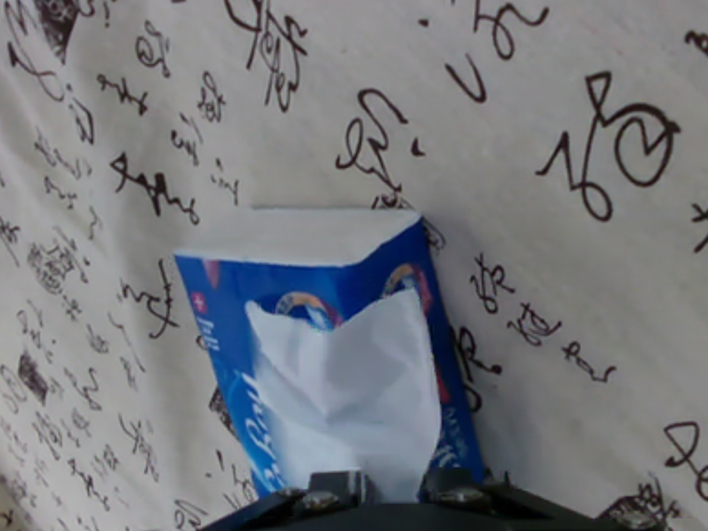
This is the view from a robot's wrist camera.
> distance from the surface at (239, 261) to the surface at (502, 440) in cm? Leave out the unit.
11.6
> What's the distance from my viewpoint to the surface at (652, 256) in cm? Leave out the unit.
23.2
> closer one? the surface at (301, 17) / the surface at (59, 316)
surface at (301, 17)
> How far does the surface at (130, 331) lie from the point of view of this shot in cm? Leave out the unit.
41.7
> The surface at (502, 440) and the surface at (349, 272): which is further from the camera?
surface at (502, 440)
